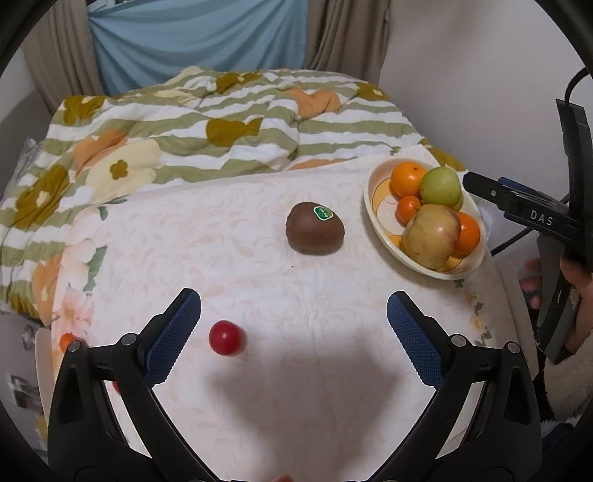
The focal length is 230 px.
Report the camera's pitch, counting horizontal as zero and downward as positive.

60°

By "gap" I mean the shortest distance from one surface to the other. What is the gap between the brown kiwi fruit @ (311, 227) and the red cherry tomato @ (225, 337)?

3.9 inches

